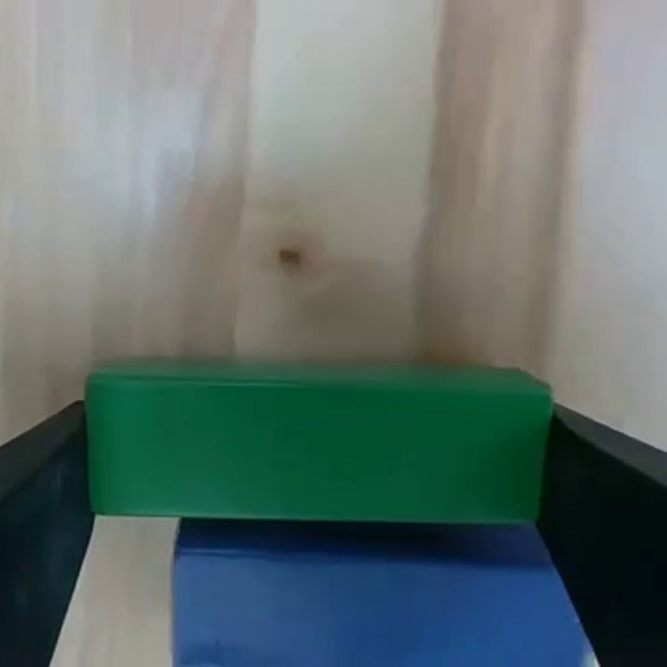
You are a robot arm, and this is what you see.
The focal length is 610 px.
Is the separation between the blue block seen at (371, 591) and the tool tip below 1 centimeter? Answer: No.
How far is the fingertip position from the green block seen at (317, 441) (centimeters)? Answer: My estimate: 1.6 centimeters.
